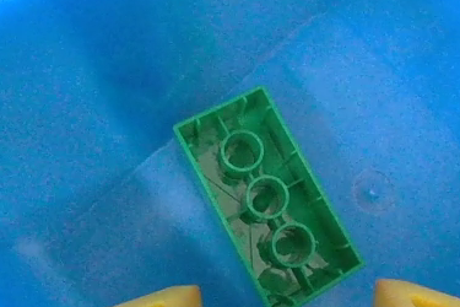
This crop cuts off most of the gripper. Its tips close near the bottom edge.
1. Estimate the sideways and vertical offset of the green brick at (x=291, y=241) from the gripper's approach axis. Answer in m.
It's 0.001 meters to the right and 0.023 meters down in the gripper's frame.
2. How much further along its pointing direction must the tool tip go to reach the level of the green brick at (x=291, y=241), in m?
About 0.048 meters, forward only.
